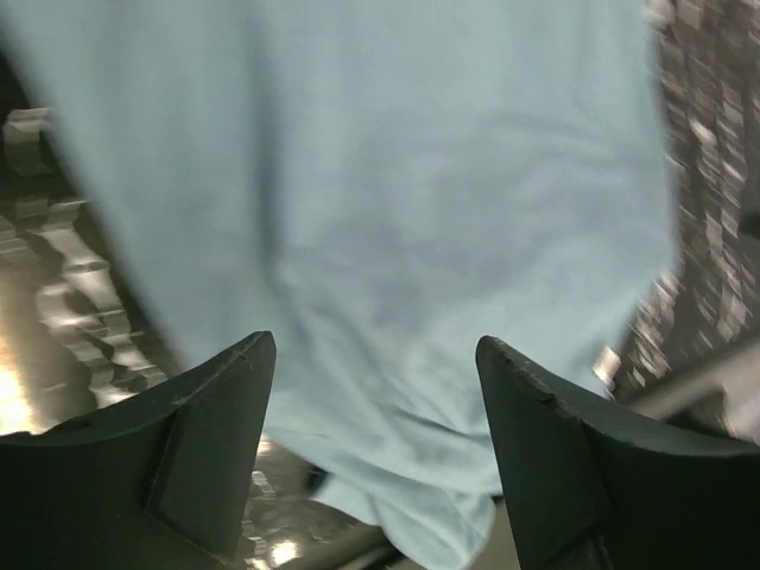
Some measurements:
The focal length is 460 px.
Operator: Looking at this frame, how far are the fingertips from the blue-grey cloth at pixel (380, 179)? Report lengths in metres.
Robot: 0.162 metres
